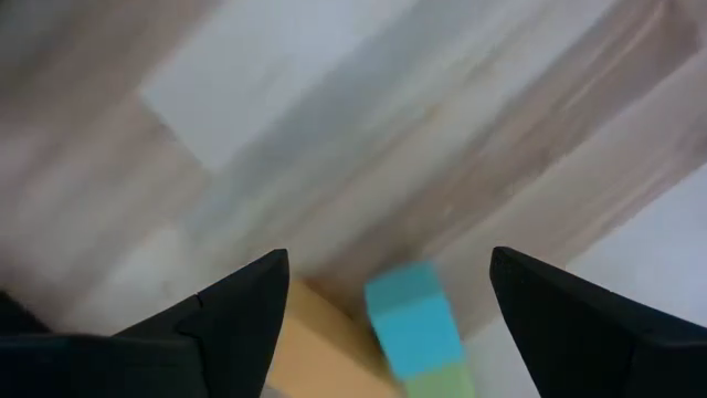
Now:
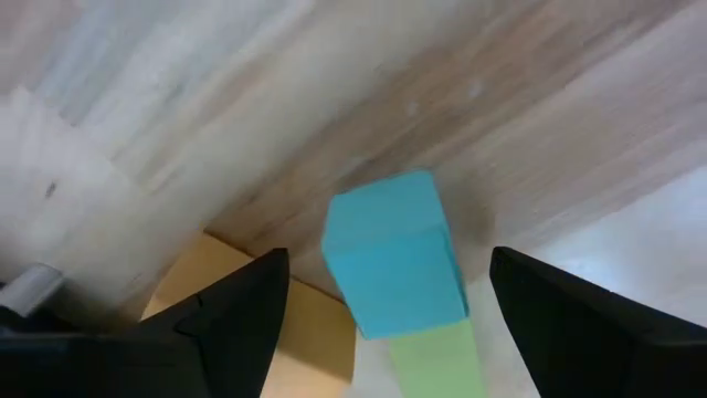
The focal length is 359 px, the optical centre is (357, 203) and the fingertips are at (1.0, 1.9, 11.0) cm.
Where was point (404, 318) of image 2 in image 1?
[426, 356]
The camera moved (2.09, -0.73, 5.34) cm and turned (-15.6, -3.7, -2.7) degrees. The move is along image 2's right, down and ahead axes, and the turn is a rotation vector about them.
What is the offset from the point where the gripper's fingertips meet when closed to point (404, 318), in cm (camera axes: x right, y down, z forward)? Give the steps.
Same point in image 1: (426, 356)
Lens distortion: small
With the camera's turn undone = (426, 356) rotated by (15.6, 3.7, 2.7) degrees = (440, 255)
Parallax in y = 255 - 318 = -63 px
Pixels from centre = 255 - 203 = 52 px
Depth = (focal length * move down - pixels from centre * move ahead) / parallax = (359 * (-0.73) - 52 * 5.34) / (-63) = (-262.07 - 277.68) / (-63) = -539.75 / (-63) = 8.6 cm
Right of the camera = (x - centre x) * depth / focal length = (404 - 357) * 8.6 / 359 = 1.1 cm
Down from the camera = (y - centre y) * depth / focal length = (318 - 203) * 8.6 / 359 = 2.8 cm
From the fingertips = (right, down, depth) - fingertips = (1.1, 2.8, 8.6) - (1.0, 1.9, 11.0) = (0.1, 0.9, -2.4) cm
Between the fingers? maybe
